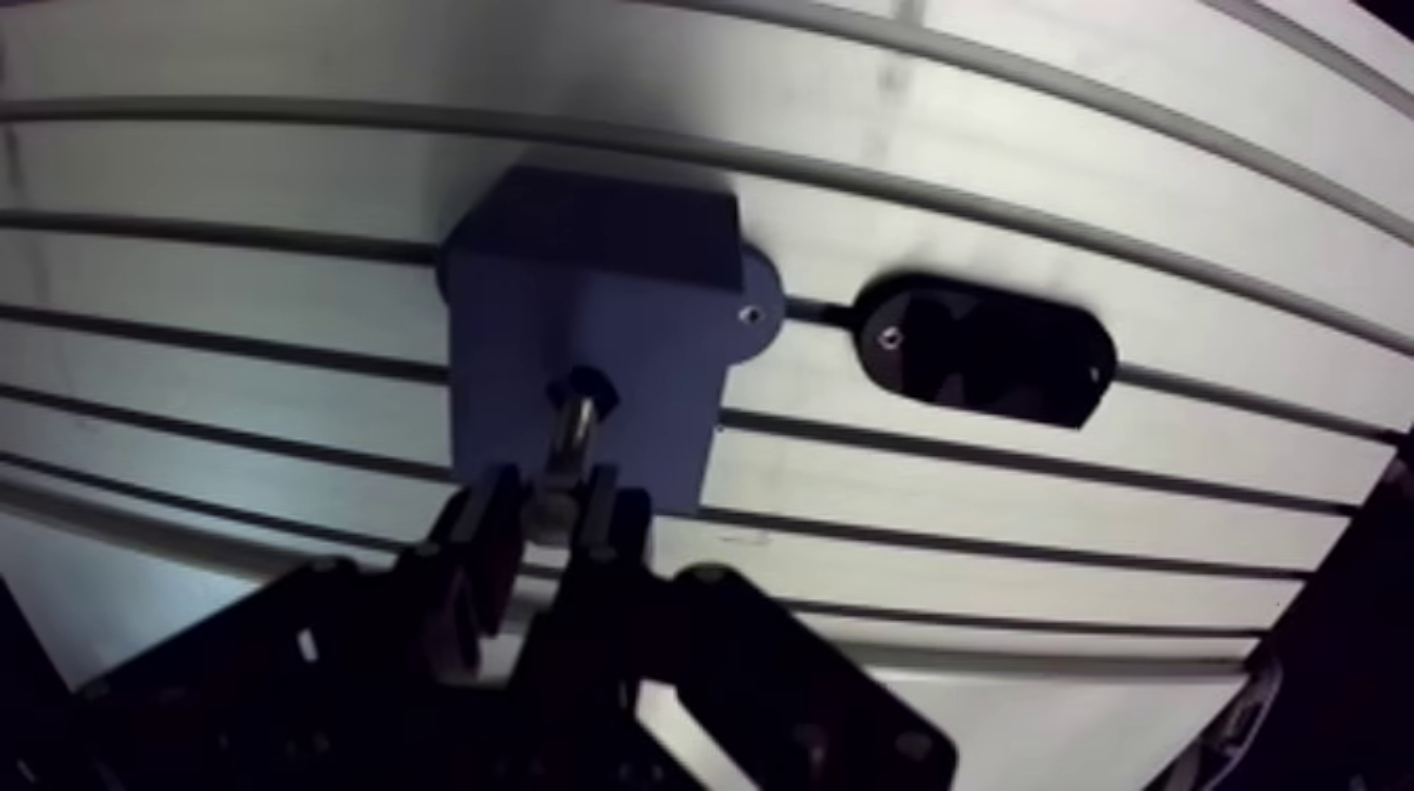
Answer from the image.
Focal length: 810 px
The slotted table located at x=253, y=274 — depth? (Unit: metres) 0.271 m
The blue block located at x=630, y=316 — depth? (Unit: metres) 0.202 m
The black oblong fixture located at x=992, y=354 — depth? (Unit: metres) 0.268 m
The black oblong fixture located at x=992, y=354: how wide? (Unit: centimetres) 4.5 cm
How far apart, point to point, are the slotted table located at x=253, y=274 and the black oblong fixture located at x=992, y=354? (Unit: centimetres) 27.4 cm
